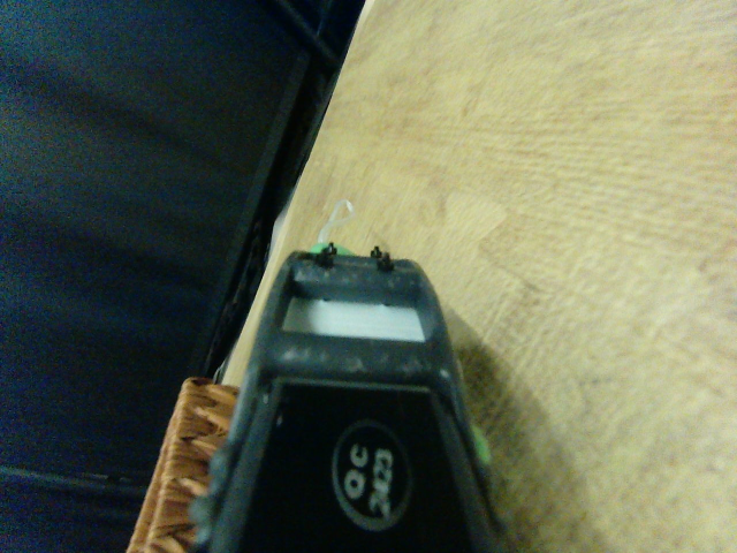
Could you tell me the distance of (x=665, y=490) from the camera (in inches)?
2.60

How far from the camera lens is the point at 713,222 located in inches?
2.98
